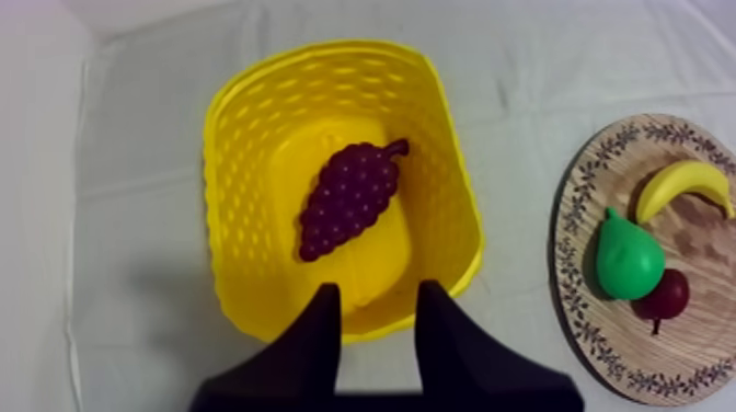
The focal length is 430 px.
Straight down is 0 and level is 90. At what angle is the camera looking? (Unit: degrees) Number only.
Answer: 15
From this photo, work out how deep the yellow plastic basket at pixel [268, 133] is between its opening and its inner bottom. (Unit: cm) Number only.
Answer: 11
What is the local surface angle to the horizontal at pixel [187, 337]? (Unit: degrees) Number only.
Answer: 0
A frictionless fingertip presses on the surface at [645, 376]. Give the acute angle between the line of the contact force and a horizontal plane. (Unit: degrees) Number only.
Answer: 81
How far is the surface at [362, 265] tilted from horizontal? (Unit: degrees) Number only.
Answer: 1
